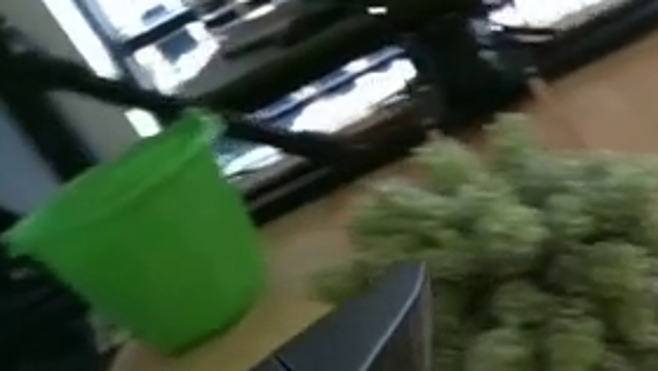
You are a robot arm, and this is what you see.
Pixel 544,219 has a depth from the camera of 25.2 cm.
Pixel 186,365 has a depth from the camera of 59.7 cm.
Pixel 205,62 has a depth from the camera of 147.9 cm.
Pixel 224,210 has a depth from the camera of 59.7 cm.
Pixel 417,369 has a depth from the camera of 9.2 cm.
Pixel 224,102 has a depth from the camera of 119.5 cm.
